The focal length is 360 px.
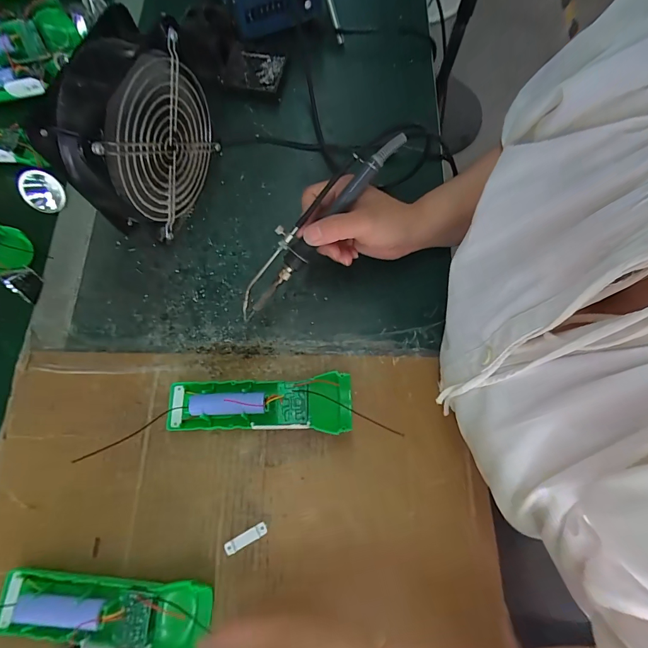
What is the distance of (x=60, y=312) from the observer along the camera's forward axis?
1.176ft

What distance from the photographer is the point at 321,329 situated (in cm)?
36.4

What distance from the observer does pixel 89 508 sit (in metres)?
0.310

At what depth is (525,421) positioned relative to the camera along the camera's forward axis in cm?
22.1

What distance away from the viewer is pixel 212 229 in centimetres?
39.2

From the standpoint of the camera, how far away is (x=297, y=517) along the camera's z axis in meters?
0.307

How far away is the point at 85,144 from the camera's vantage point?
243mm

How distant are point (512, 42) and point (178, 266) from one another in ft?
3.599

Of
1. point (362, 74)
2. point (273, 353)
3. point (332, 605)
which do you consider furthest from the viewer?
point (362, 74)

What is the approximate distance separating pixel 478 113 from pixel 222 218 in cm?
96.3

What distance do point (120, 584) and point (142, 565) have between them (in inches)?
0.79

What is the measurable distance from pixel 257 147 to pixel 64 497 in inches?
15.56

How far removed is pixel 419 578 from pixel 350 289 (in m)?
0.257

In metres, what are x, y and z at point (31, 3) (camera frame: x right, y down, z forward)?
(-0.293, -0.321, 0.363)

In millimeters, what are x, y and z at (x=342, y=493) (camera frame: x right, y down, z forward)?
(16, 147, 313)

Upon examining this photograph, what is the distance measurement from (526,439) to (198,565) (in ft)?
0.879

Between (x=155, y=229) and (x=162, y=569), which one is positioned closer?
(x=162, y=569)

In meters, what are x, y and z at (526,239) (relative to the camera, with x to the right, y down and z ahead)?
(0.131, -0.054, 0.235)

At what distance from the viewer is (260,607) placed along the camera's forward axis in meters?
0.281

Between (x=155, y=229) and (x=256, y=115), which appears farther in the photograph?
(x=256, y=115)

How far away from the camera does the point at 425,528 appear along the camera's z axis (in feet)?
0.966

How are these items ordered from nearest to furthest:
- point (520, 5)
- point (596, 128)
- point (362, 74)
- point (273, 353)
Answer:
point (596, 128)
point (273, 353)
point (362, 74)
point (520, 5)
